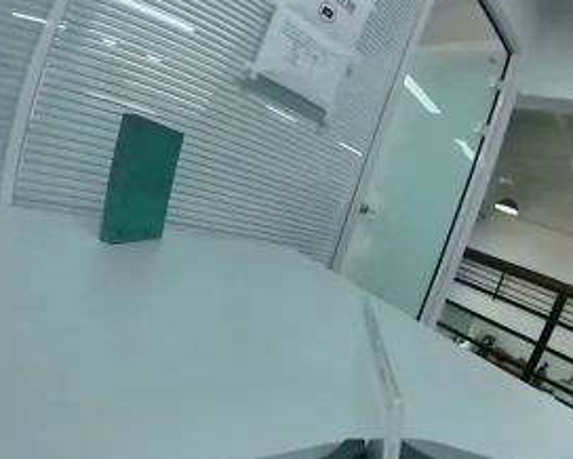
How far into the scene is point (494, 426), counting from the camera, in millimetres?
About 286 millimetres.
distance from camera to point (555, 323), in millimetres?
1350 millimetres.
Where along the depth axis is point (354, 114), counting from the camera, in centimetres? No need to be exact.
It's about 121 centimetres away.
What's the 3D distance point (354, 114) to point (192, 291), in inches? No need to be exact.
Around 38 inches, point to point.
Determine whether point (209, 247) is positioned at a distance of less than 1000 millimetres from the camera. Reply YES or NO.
YES.
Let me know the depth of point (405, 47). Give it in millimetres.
Close to 1237 millimetres.
